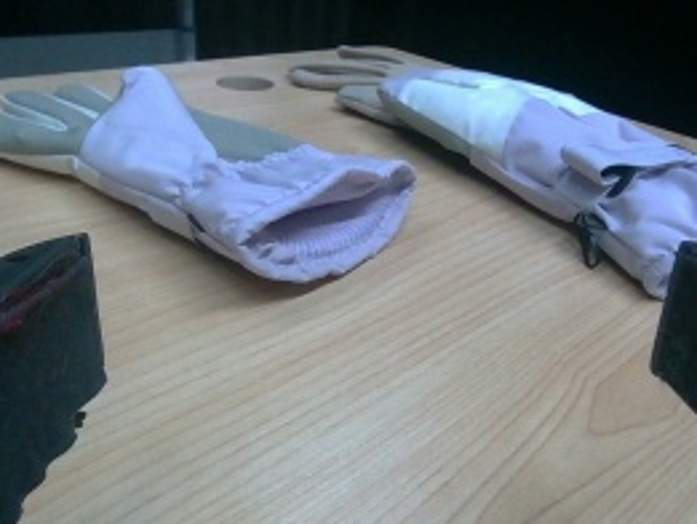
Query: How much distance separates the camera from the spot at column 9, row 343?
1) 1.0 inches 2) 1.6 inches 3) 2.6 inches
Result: 3
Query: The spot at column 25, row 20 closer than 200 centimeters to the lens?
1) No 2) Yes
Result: 2
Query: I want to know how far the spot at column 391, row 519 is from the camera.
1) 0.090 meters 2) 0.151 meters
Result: 2
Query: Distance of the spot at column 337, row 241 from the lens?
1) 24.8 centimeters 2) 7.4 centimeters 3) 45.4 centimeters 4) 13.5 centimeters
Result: 1
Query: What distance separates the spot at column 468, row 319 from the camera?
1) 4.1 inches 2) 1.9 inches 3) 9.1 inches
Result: 3
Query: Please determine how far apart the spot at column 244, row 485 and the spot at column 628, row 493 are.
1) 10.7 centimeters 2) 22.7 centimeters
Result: 1
